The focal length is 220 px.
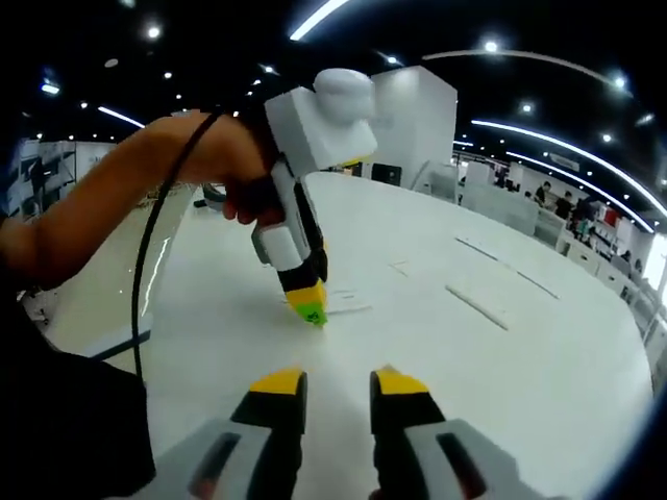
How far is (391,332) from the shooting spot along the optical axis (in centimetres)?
19.8

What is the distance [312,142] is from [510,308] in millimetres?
320

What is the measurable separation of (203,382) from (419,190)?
289.4cm

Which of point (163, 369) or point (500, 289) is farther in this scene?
point (500, 289)

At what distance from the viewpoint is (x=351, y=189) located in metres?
1.018

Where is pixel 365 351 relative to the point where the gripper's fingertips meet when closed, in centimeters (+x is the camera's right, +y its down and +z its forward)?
(1.4, 1.8, 4.9)

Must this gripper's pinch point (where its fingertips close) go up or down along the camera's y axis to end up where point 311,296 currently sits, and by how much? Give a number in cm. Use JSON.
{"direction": "up", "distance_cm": 3.2}

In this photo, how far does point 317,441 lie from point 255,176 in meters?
0.171

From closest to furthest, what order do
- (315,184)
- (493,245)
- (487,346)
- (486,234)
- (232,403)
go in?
1. (232,403)
2. (487,346)
3. (493,245)
4. (486,234)
5. (315,184)

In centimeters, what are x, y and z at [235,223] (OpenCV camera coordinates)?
(-22.2, -9.3, 44.3)

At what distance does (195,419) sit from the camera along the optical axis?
3.85 inches

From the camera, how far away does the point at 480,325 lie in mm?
209

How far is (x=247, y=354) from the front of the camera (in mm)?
159

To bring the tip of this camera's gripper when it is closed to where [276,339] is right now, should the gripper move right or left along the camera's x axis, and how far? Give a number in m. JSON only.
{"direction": "left", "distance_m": 0.063}

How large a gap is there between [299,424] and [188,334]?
6.02 inches

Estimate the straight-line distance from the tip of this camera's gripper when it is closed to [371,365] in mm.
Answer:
47

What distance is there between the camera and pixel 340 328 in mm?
199

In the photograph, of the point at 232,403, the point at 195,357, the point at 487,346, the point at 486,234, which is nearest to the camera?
the point at 232,403

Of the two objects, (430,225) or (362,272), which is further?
(430,225)

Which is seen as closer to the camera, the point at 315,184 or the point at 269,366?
the point at 269,366

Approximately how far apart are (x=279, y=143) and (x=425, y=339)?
203mm

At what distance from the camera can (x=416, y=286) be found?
0.275 meters

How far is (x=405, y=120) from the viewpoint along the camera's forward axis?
2.350m

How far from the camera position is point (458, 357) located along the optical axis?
0.554 ft

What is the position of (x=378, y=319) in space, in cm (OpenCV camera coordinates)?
(4.3, 5.4, 21.5)

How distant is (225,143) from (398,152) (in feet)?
10.006

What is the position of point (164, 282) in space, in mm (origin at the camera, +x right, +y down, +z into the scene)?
(-227, 23, 226)
